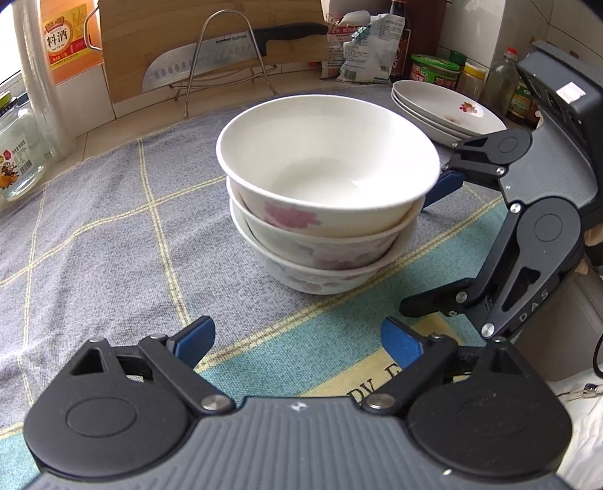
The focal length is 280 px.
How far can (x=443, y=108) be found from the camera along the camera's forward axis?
0.364 m

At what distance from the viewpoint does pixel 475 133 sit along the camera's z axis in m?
0.261

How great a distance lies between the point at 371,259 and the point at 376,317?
5.9cm

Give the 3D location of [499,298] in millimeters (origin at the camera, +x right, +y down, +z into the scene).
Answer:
(97, 22, 109)

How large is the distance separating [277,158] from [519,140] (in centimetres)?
17.4

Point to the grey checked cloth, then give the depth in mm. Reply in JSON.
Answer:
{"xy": [113, 226], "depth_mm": 207}

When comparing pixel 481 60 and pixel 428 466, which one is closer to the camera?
pixel 428 466

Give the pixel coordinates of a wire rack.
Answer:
(226, 56)

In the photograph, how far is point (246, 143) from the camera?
0.148 meters

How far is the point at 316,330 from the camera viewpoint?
0.545ft

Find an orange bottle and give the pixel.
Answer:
[64, 37]

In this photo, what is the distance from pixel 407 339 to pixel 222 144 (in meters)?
0.125

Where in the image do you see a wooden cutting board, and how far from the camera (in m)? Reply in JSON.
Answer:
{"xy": [196, 34], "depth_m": 0.280}

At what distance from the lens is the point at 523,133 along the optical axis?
140 mm

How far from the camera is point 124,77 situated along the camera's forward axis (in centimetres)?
26.4

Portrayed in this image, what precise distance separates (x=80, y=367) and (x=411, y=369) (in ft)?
0.343

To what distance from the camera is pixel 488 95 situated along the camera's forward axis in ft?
1.346

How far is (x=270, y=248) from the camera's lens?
0.134 meters

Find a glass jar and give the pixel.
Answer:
(18,150)

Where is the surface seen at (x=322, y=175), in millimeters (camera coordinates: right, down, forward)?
(16, -52, 179)

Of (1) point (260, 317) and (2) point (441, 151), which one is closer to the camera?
(1) point (260, 317)

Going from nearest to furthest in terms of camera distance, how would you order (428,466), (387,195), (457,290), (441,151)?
(428,466) < (457,290) < (387,195) < (441,151)
